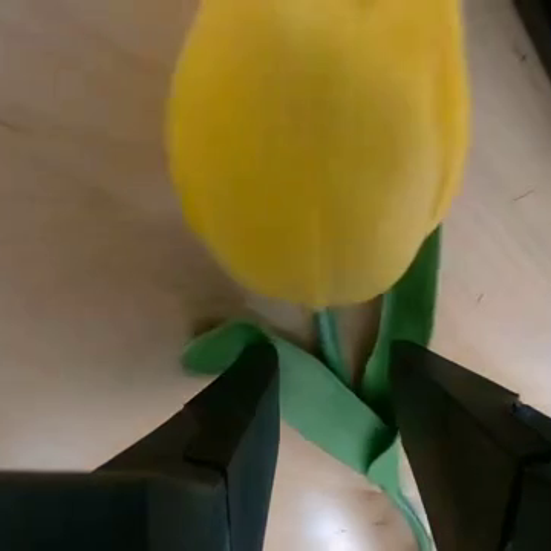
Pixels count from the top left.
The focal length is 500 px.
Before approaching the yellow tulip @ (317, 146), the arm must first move 1 centimeter to the left and 5 centimeters up.
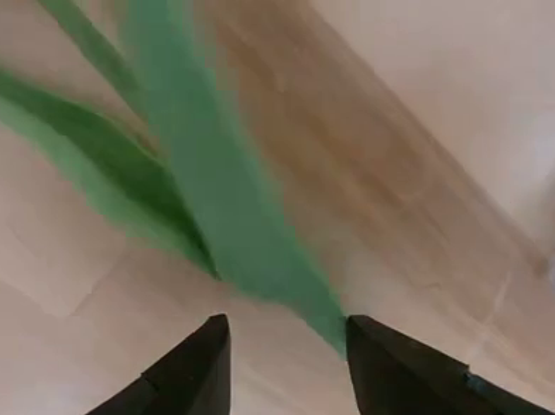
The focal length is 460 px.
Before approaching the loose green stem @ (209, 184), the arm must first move 2 centimeters to the left and 4 centimeters up.
